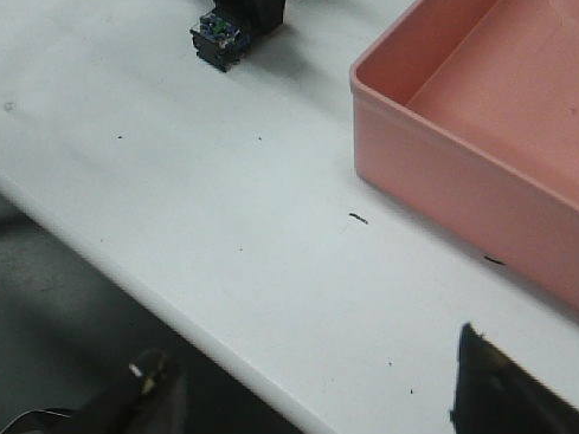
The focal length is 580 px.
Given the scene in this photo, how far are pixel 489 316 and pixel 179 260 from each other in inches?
8.26

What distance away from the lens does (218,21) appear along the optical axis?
0.475m

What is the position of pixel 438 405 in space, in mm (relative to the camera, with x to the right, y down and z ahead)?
(90, 114, 350)

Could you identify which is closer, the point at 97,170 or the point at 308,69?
the point at 97,170

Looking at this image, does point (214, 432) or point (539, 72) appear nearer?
point (539, 72)

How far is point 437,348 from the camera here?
1.206ft

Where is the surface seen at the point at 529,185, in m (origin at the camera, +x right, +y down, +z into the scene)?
(0.129, -0.017, 0.311)

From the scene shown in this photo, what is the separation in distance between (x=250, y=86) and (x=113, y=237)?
16.6 cm

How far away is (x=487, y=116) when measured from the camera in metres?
0.456

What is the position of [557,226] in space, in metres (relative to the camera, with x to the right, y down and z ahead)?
(0.149, 0.005, 0.323)

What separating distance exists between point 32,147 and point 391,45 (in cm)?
27.3

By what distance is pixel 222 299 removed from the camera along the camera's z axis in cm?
38.5

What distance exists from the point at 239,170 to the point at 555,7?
1.053 ft

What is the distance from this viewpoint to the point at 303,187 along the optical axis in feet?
1.410

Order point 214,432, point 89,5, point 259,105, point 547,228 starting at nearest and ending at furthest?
1. point 547,228
2. point 259,105
3. point 89,5
4. point 214,432

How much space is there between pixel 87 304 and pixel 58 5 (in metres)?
0.808

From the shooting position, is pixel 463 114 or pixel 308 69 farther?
pixel 308 69

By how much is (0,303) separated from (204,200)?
0.972 m

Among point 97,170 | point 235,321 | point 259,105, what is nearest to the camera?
point 235,321

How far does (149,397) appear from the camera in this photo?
0.314ft

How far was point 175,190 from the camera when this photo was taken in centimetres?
42.7

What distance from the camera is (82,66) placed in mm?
487

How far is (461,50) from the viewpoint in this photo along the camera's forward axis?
1.610ft
